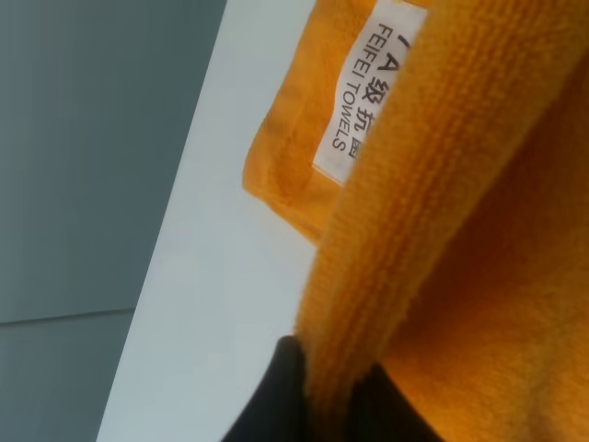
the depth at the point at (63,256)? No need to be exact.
Seen from the camera, the point at (63,256) lies at a depth of 19 in.
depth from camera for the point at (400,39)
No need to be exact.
The distance from the camera to the point at (400,39) is 11 in.
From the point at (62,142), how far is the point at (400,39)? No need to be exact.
In the real scene, the point at (62,142) and the point at (400,39) are separated by 11 in, point to point.
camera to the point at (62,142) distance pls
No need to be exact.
In this image, the depth of the point at (62,142) is roughly 17 in.
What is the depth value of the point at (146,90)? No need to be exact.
The distance from the camera to the point at (146,90) is 17 in.
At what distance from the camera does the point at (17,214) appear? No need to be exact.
The camera is separated from the point at (17,214) by 18 in.
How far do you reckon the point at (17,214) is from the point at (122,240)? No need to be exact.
The 3D distance between the point at (17,214) and the point at (122,240) comes to 3 in.
